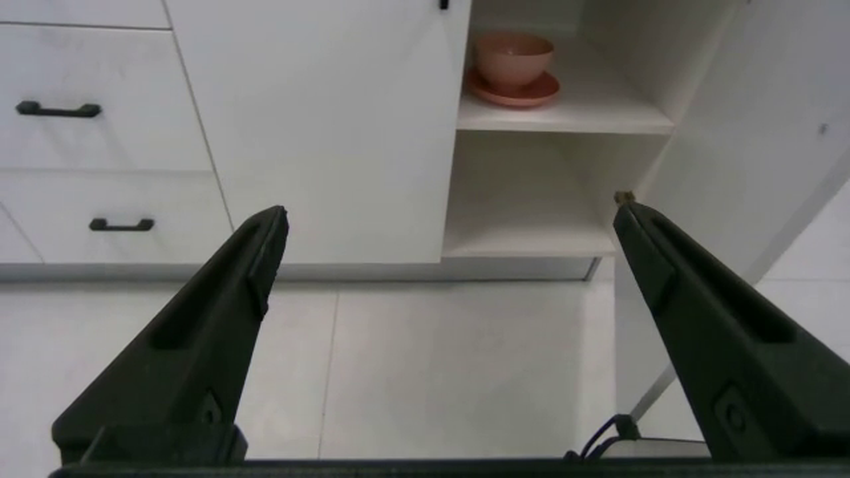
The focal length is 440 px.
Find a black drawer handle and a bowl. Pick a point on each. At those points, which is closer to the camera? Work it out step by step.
Black drawer handle: pixel (28, 108), depth ≈ 61.1 cm
Bowl: pixel (506, 75), depth ≈ 73.7 cm
Depths: 61.1 < 73.7
Closer: black drawer handle
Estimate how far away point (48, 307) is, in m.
0.859
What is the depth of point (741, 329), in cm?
8.2
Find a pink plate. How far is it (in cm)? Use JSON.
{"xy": [533, 94], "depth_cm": 75.1}
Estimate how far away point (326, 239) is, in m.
0.804
